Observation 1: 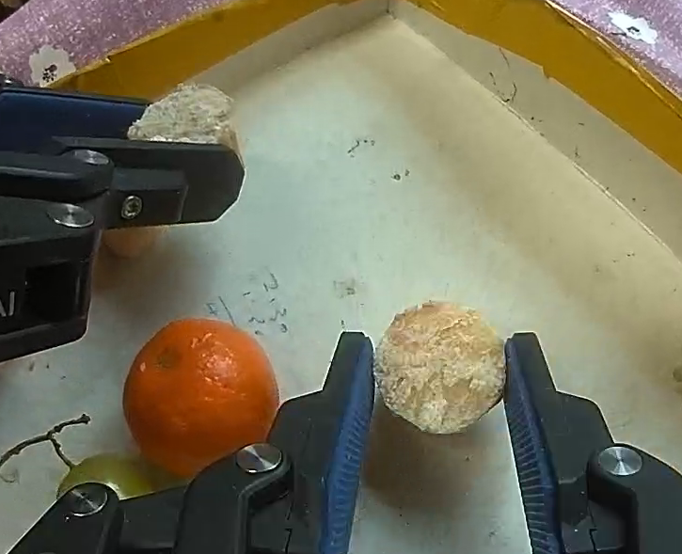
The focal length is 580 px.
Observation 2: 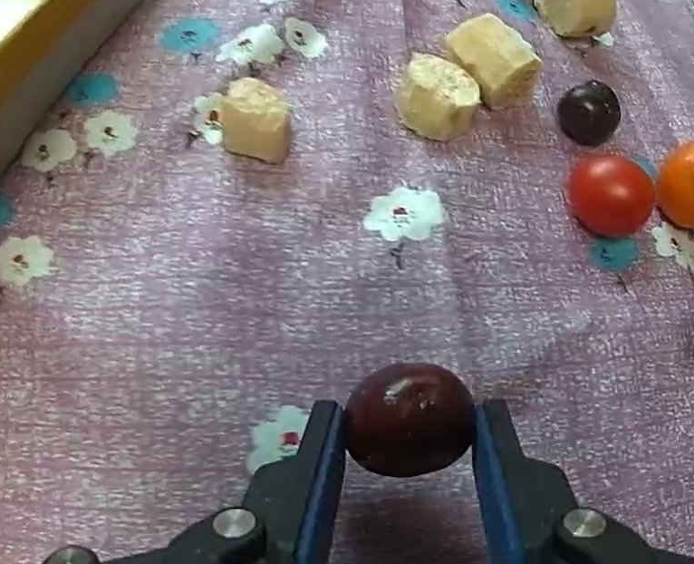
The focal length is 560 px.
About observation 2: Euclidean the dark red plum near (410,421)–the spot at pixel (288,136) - 10.7 cm
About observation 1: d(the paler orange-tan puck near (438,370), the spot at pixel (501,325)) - 3.3 cm
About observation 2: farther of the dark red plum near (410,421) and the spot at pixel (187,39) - the spot at pixel (187,39)
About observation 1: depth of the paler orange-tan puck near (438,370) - 11.7 cm
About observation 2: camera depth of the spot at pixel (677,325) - 17.7 cm
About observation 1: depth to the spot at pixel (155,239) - 16.5 cm
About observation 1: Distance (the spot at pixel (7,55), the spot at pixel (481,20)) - 18.0 cm
